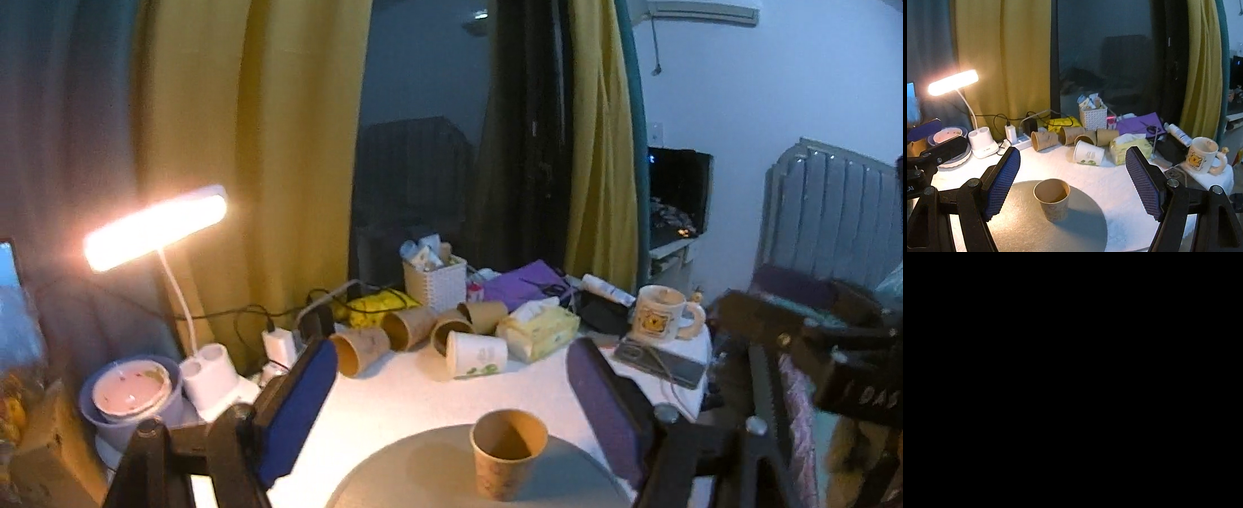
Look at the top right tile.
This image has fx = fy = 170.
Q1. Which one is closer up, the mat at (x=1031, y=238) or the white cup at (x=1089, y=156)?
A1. the mat

